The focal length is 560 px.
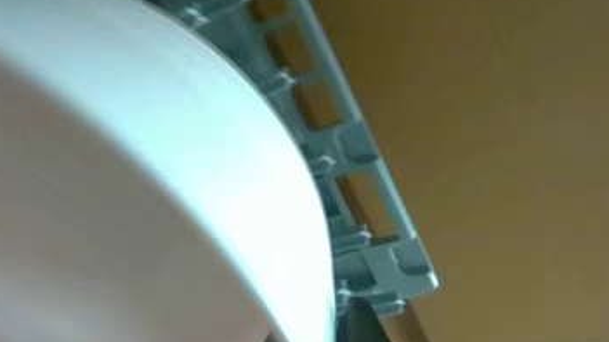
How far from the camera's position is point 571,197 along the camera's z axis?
0.431 meters

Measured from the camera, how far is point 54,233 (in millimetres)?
133

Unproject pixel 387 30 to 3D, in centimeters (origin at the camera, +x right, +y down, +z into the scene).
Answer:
(5.8, -9.8, 38.4)

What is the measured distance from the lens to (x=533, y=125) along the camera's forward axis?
1.324 ft

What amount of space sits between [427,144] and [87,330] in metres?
0.336

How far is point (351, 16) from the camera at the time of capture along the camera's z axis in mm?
382

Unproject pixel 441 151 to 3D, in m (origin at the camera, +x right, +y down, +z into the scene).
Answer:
(0.107, -0.016, 0.439)

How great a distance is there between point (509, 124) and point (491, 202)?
7.6 centimetres

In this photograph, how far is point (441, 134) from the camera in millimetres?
429

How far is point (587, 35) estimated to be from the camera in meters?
0.349

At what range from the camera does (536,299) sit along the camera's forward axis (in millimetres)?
505

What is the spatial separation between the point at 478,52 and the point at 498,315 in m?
0.270

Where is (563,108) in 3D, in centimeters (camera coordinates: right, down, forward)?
(18.2, -4.4, 38.9)

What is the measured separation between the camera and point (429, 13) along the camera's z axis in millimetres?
368

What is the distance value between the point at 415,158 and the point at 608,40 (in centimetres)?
16.3

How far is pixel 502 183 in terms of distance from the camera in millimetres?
441

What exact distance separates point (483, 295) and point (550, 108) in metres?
0.204
